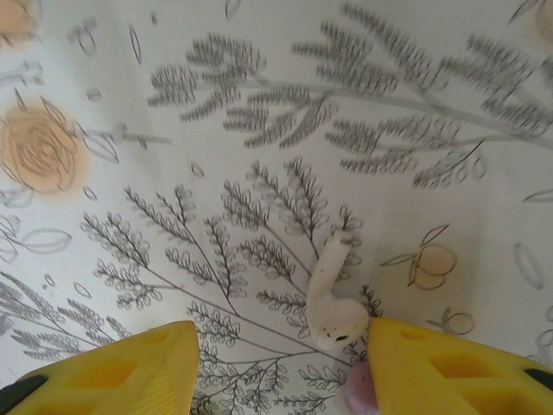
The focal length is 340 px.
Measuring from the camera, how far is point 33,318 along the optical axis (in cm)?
12.6

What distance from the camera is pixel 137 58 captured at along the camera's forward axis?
8.9 cm

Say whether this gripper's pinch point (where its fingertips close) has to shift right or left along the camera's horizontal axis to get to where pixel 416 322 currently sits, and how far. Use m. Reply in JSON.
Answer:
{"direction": "right", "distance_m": 0.038}

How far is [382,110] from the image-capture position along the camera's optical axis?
0.080 m

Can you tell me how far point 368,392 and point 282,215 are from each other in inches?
2.31

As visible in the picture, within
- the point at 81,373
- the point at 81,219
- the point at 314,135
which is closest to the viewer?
the point at 81,373

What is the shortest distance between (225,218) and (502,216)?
0.072 meters

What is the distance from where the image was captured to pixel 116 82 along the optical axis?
0.301 feet

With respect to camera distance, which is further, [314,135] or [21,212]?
[21,212]

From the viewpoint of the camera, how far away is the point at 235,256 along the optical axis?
0.100 m

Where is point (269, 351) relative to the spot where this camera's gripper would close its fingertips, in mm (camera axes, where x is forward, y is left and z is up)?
(15, 4, -11)

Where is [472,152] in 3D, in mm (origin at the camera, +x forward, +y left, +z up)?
(79, -46, 13)

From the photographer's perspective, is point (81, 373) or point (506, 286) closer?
point (81, 373)

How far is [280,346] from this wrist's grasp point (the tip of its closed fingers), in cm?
1.6

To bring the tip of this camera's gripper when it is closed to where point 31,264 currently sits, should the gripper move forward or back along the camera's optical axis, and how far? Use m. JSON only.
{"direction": "forward", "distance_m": 0.025}

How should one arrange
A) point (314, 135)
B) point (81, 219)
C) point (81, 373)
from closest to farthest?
point (81, 373) < point (314, 135) < point (81, 219)

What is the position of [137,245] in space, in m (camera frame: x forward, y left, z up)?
(0.107, 0.045, -0.012)

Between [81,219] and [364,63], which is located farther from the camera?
[81,219]

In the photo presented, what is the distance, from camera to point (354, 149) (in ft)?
0.276

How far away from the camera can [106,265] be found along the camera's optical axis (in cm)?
11.2

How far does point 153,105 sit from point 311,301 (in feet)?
0.233

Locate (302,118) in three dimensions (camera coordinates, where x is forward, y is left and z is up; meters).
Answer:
(0.085, -0.006, 0.022)

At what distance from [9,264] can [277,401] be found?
107 mm

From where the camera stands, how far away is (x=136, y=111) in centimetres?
9.3

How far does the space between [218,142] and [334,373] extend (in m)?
0.079

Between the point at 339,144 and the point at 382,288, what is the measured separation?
42mm

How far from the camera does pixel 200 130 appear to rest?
0.298ft
